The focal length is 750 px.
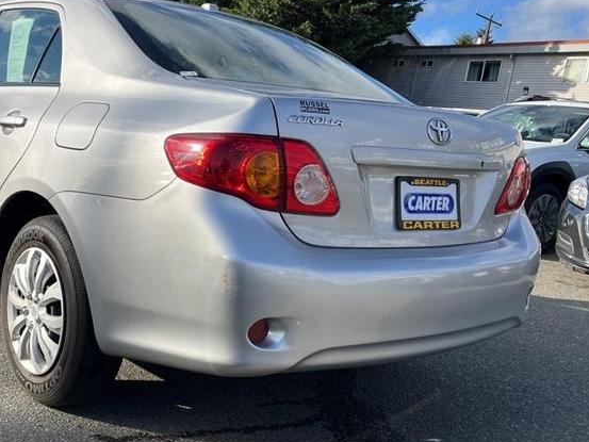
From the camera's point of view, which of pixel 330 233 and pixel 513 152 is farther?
pixel 513 152

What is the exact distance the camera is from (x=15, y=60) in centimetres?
332

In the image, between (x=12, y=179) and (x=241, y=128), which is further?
(x=12, y=179)

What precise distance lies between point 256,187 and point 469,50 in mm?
29719

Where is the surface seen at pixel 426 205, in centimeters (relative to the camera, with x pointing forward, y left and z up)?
(271, -46, 6)

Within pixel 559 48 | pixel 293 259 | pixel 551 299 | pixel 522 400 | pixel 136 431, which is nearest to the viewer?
pixel 293 259

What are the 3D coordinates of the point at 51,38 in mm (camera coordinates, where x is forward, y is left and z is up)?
(3148, 1030, 773)

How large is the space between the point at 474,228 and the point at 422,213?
32 cm

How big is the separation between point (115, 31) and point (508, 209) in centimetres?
172

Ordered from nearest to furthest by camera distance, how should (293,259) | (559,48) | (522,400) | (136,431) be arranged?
(293,259)
(136,431)
(522,400)
(559,48)

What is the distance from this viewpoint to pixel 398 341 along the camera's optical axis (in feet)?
8.33

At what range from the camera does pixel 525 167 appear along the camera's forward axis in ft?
10.7

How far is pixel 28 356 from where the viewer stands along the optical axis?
9.31 feet

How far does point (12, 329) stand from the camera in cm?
291

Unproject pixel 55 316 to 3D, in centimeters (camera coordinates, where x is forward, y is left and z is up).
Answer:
(270, 88, -35)

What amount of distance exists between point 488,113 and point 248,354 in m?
8.34

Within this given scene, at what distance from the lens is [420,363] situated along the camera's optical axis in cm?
383

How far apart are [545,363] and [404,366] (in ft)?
2.72

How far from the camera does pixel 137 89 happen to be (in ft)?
8.62

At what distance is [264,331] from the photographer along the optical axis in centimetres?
229

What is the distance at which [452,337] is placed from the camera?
2.74m

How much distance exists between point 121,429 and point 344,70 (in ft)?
6.52

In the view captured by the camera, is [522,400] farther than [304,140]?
Yes
